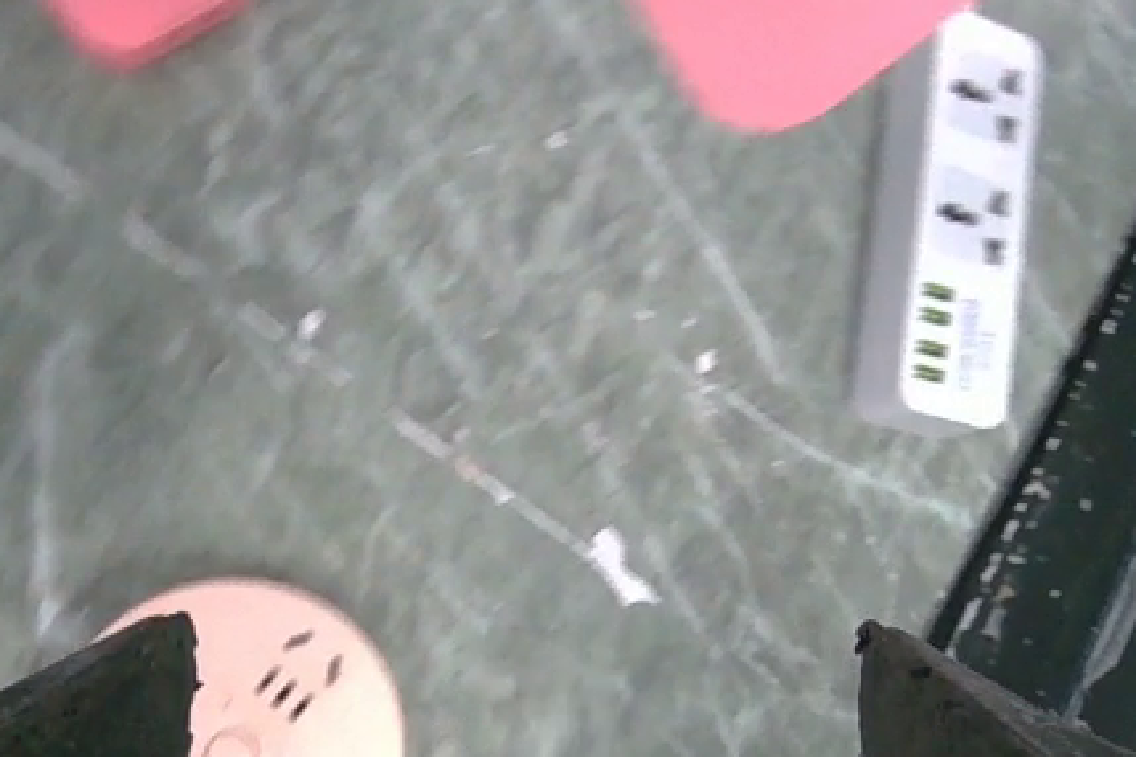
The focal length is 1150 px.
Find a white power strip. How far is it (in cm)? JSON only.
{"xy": [933, 342], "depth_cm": 42.1}
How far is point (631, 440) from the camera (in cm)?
40.9
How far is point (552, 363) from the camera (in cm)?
40.0
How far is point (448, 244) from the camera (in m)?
0.390
